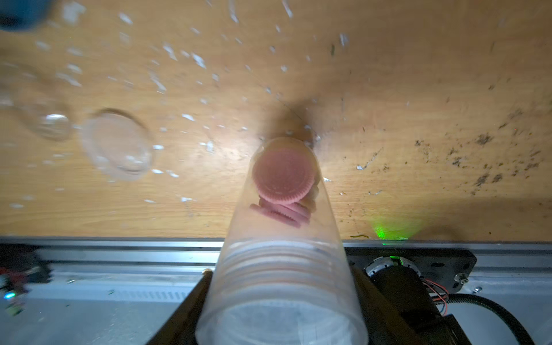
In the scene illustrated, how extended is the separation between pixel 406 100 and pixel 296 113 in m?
0.097

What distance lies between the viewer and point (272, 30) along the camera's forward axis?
15.4cm

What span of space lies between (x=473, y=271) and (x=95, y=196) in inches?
19.57

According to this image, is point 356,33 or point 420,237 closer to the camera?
point 356,33

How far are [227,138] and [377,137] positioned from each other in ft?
0.485

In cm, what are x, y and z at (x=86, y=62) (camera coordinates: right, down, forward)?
(-17.2, -9.0, 17.2)

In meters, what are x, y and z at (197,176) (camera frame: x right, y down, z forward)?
(-0.092, 0.006, 0.218)

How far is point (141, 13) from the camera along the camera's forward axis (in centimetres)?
15.3

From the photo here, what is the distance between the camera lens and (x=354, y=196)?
0.716 feet

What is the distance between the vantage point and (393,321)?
0.066 meters

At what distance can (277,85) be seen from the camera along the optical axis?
0.563ft

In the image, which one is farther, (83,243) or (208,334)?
(83,243)

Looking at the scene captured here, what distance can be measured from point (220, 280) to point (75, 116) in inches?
9.44

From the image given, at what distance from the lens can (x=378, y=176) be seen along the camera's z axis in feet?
0.675

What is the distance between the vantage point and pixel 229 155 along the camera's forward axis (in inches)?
8.03

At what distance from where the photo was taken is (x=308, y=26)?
0.151m

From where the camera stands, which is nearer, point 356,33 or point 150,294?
point 356,33
